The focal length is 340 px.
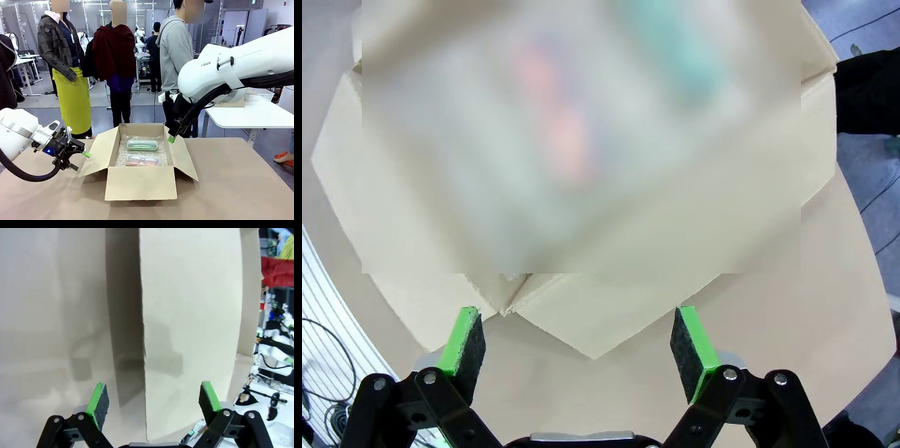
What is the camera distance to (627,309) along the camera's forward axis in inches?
11.45

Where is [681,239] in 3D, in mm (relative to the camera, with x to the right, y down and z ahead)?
(64, 6, 263)

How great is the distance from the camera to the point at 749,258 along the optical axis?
1.125 ft

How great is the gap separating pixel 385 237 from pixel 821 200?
1.491 ft

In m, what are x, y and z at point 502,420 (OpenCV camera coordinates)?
(-0.121, 0.231, 0.356)

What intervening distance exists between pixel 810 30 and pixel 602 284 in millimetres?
303

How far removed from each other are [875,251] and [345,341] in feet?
6.617

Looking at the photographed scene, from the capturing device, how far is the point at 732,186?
252mm

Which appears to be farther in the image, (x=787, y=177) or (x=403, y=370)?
(x=403, y=370)

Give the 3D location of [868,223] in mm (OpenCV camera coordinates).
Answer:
(1287, -38, 1267)

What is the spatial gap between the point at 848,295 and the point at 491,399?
468mm

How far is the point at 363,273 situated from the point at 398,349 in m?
0.100

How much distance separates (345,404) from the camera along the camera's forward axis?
1.626 feet

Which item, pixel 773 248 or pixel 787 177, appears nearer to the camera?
pixel 787 177

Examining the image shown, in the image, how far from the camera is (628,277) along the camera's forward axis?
26.5 cm

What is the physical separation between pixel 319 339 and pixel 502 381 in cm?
47.4

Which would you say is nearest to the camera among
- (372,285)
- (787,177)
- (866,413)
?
(787,177)

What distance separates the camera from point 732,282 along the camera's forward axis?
34.6 centimetres

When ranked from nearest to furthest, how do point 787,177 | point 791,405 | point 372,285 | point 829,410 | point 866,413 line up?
point 791,405, point 787,177, point 372,285, point 829,410, point 866,413

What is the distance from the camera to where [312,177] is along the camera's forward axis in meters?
0.316

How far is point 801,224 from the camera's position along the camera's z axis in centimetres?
34.2

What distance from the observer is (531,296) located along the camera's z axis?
0.795ft
